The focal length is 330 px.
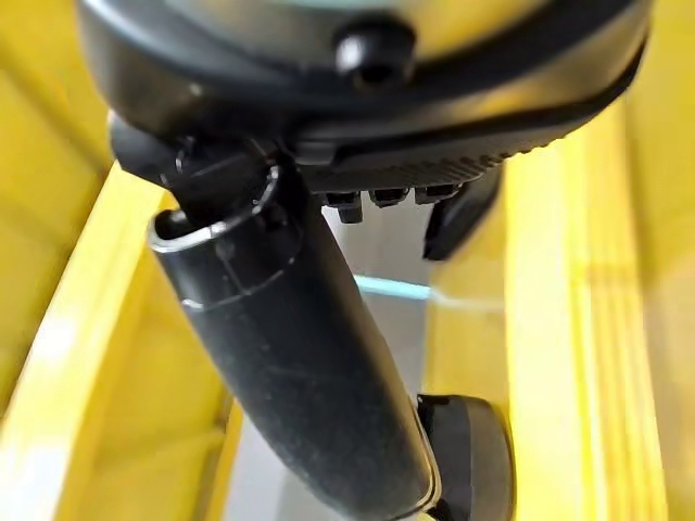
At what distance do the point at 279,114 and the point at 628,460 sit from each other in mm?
276

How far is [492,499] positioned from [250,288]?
0.32 metres

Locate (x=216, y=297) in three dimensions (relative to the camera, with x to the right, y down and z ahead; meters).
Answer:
(-0.025, 0.005, 0.063)

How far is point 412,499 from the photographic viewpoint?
95 millimetres

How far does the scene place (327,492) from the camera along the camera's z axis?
8.9 cm

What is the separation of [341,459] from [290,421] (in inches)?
0.77

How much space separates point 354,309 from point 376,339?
0.01 meters

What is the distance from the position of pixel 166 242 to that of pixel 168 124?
0.02m

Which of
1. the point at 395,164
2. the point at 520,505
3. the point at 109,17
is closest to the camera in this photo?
the point at 109,17

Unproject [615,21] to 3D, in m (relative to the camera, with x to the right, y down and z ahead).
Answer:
(0.043, -0.040, 0.051)

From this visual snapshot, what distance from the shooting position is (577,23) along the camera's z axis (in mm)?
50

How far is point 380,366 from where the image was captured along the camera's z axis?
79mm

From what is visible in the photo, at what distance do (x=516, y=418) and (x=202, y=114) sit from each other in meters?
0.33

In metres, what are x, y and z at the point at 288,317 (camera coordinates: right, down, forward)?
(-0.012, 0.009, 0.065)

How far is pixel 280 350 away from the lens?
0.217 ft

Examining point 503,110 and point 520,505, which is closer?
point 503,110

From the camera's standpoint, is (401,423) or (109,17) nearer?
(109,17)

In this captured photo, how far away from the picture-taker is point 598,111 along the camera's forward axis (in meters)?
0.06

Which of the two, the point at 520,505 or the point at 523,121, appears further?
the point at 520,505

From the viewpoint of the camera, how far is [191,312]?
6.7 centimetres

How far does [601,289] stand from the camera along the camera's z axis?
23.3cm

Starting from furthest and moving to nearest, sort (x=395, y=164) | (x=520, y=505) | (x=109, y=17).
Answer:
(x=520, y=505), (x=395, y=164), (x=109, y=17)

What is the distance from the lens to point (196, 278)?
2.47 inches
